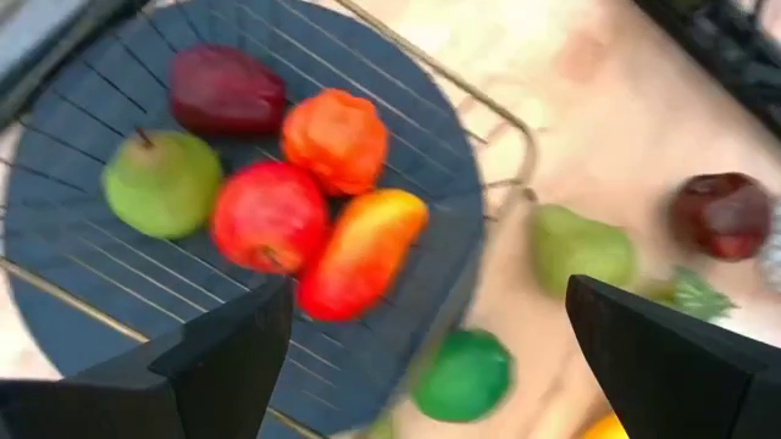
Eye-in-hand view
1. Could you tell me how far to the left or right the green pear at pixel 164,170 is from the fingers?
Left by 15.6 cm
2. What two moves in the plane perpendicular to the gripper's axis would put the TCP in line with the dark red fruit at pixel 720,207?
Right by 28.3 cm / down by 5.2 cm
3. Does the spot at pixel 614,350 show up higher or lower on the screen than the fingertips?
Lower
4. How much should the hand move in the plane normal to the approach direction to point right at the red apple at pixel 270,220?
Left by 9.2 cm / down by 3.1 cm
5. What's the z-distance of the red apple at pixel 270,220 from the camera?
26.0 cm
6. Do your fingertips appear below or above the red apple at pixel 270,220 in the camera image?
Below
